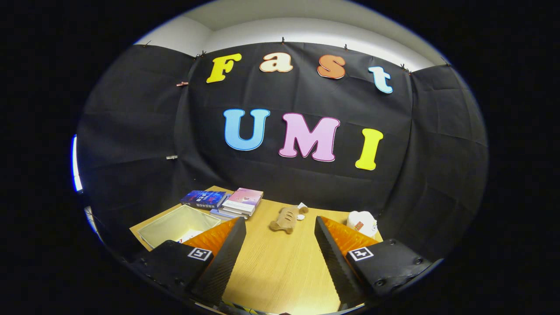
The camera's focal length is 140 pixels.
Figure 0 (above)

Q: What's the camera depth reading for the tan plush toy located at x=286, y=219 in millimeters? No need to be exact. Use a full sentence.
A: The camera's distance to the tan plush toy located at x=286, y=219 comes out to 633 mm.
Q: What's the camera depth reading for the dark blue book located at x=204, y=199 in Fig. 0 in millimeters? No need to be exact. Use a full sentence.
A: From where the picture was taken, the dark blue book located at x=204, y=199 in Fig. 0 is about 719 mm away.
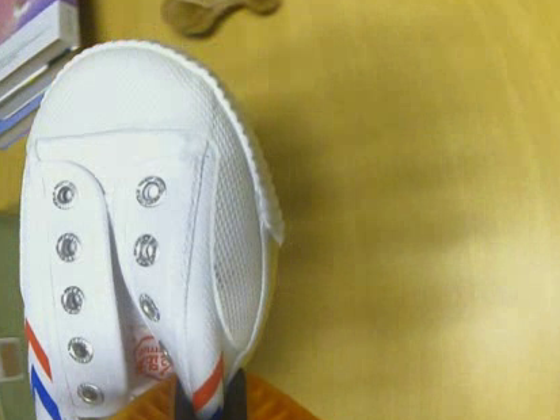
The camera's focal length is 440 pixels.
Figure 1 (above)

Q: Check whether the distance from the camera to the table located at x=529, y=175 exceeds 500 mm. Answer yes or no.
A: No.
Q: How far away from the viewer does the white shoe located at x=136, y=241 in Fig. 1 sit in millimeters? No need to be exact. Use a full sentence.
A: Along the camera's viewing axis, the white shoe located at x=136, y=241 in Fig. 1 is 117 mm out.
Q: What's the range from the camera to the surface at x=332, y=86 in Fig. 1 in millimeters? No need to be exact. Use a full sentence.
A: From the lens, the surface at x=332, y=86 in Fig. 1 is about 368 mm away.
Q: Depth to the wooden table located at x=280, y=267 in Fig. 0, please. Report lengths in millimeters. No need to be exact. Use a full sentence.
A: The camera is separated from the wooden table located at x=280, y=267 in Fig. 0 by 382 mm.
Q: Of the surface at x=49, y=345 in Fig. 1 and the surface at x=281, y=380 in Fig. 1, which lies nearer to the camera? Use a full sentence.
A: In the comparison between the surface at x=49, y=345 in Fig. 1 and the surface at x=281, y=380 in Fig. 1, the closer to the camera is the surface at x=49, y=345 in Fig. 1.
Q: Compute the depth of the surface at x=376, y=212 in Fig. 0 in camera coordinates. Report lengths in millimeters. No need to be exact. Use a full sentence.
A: The depth of the surface at x=376, y=212 in Fig. 0 is 953 mm.
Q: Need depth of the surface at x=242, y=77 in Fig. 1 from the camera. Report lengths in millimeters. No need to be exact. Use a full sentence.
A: Relative to the camera, the surface at x=242, y=77 in Fig. 1 sits at a depth of 403 mm.
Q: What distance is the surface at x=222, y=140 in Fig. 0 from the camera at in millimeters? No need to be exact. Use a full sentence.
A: The distance between the lens and the surface at x=222, y=140 in Fig. 0 is 1013 mm.
